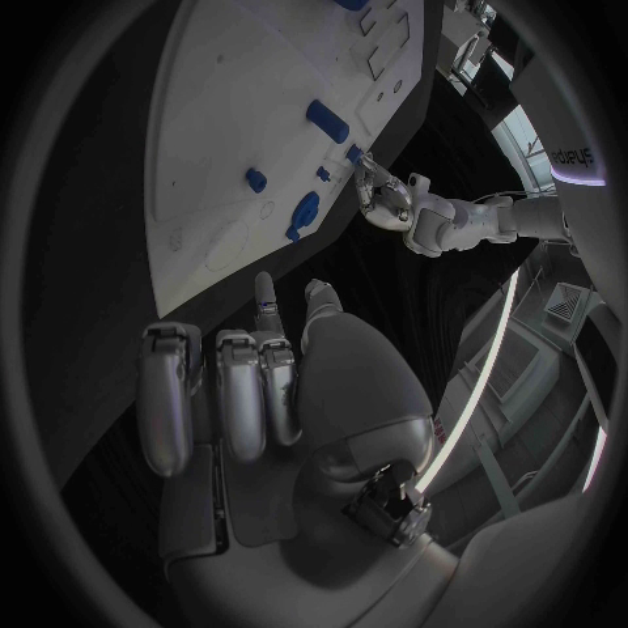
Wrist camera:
**Find the depth of the spot at (181,195). Tell me briefly.**
Estimated at 85 mm.

**What's the distance between the spot at (221,191) and the spot at (181,195)? Answer in a sentence.**
I'd say 35 mm.

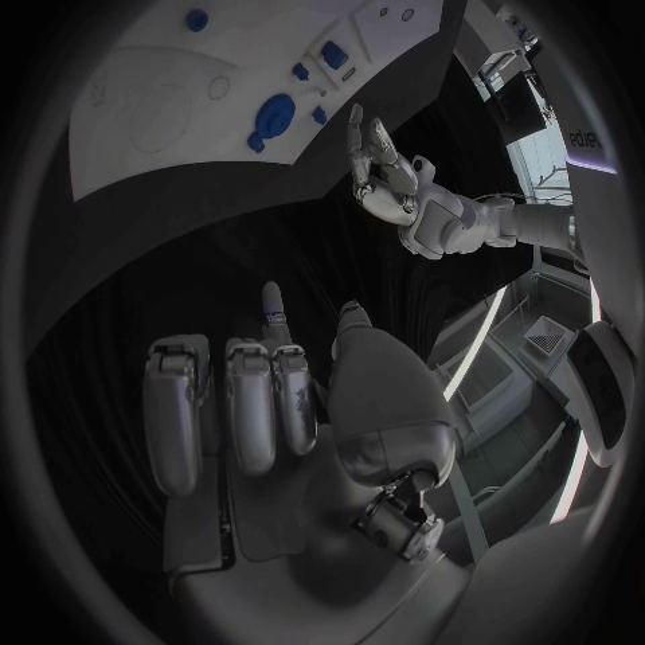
**Find the depth of the spot at (229,211). Tell me briefly.**
Estimated at 331 mm.

**What's the distance between the spot at (229,211) and the spot at (219,140)? Answer in a sentence.**
I'd say 181 mm.

